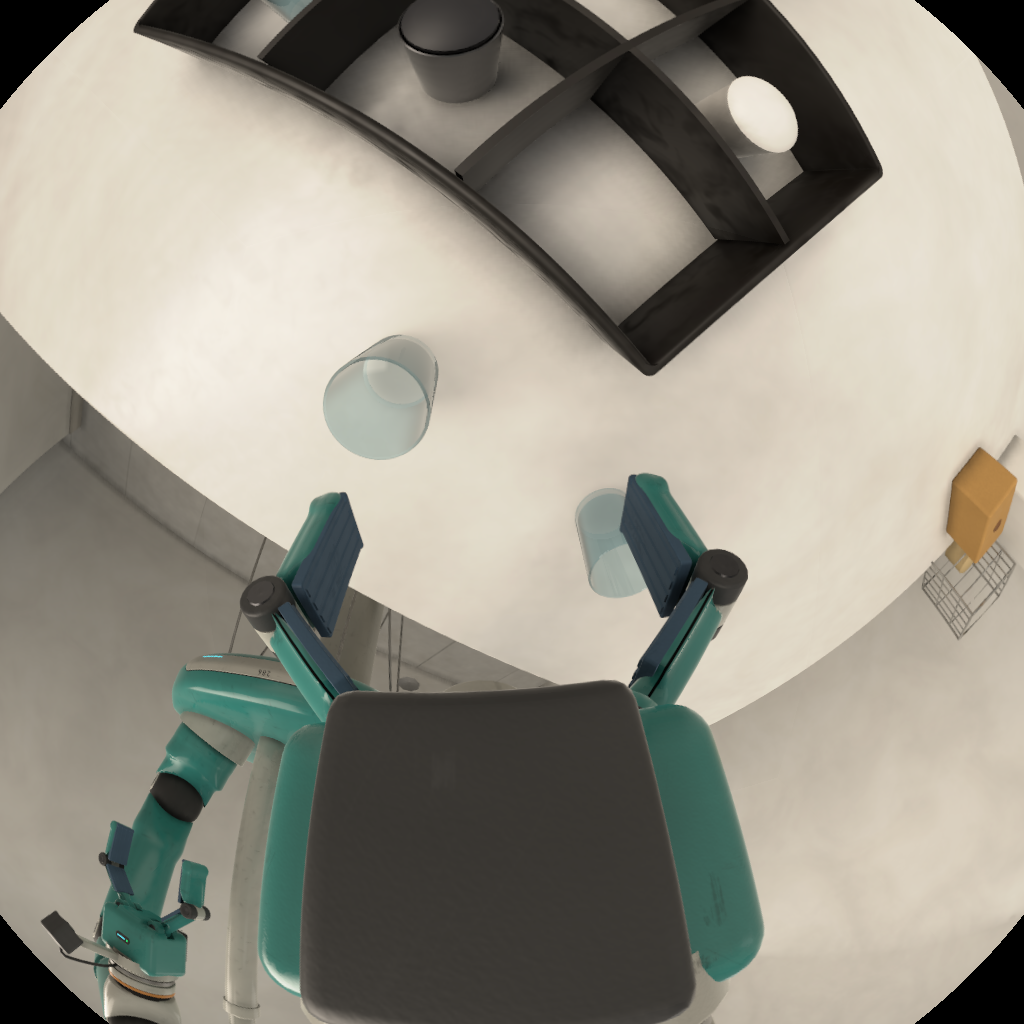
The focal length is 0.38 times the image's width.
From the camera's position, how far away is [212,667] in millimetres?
472

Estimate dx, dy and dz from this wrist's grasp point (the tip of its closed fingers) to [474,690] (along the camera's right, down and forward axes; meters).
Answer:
(0.004, 0.019, -0.099)

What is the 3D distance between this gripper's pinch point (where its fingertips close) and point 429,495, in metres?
0.275

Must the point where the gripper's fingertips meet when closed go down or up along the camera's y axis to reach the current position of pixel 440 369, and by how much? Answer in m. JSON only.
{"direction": "up", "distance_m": 0.123}

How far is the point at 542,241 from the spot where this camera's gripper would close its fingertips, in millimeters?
249

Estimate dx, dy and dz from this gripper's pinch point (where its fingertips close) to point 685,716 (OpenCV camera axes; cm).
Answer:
(3.5, 3.2, -8.6)

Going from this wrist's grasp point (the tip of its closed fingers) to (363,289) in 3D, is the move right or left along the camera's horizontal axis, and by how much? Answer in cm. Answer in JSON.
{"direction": "left", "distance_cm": 11.4}

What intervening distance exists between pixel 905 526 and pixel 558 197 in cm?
84.7

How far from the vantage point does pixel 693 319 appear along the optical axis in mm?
221

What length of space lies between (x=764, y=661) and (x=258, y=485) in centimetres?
99.7

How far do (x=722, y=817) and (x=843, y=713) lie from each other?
1.645 meters

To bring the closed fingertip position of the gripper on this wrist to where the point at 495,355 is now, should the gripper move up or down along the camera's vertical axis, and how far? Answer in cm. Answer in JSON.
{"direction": "up", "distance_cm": 13.3}

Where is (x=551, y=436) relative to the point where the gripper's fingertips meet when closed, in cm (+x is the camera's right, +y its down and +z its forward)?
(4.6, -7.1, 23.2)

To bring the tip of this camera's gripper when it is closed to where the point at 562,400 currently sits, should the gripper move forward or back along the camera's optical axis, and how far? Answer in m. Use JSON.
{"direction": "forward", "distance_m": 0.211}

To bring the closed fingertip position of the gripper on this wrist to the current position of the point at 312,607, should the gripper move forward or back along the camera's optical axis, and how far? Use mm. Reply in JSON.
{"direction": "back", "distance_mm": 39}

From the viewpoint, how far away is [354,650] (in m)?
0.900

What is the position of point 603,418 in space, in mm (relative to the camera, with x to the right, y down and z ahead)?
(87, -89, 360)

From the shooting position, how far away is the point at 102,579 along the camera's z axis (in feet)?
3.140

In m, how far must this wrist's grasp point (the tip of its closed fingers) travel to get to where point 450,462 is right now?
0.252

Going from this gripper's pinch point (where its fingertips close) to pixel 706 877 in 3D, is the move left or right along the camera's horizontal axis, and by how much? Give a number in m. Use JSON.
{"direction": "right", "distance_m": 0.033}
